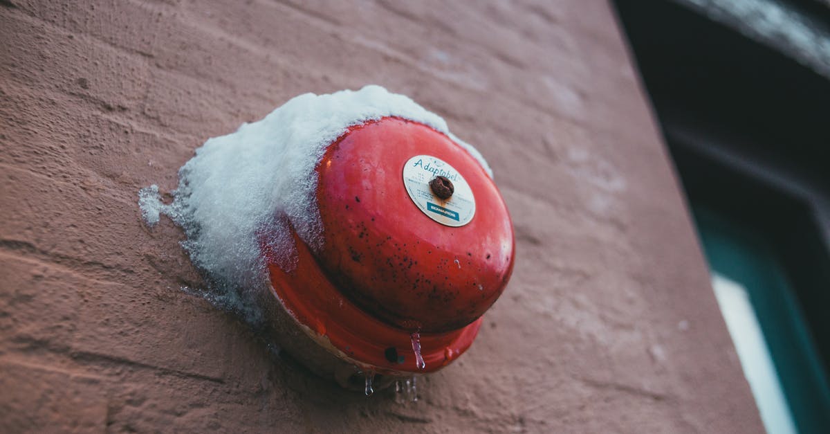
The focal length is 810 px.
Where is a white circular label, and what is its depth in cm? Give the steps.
Location: (432, 202)
Opposite edges: (407, 161), (469, 220)
Size in the image = √((469 − 407)² + (220 − 161)²) = 86 px
Actual size ≈ 5.4 cm
Depth = focal length × actual size ÷ size in the image = 810 × 5.4 ÷ 86 = 50.9 cm
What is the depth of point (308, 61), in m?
0.698
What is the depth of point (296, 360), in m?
0.536
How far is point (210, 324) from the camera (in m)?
0.521
